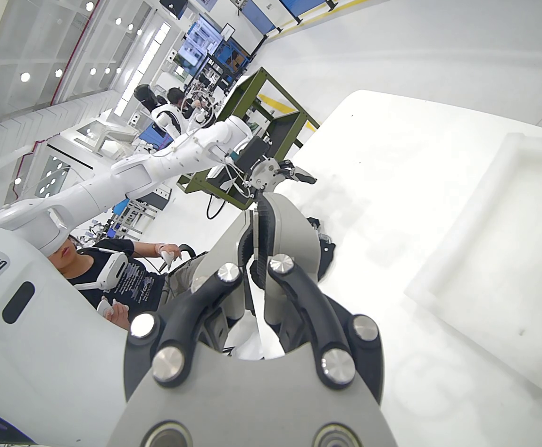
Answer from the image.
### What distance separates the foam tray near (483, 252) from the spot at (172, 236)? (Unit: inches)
Somewhere around 137 inches.

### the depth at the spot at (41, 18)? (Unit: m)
Roughly 2.55 metres from the viewpoint.

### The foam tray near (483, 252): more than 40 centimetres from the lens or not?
No.

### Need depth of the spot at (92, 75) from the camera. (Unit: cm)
That's 422 centimetres.

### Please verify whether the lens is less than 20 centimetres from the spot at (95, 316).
No.

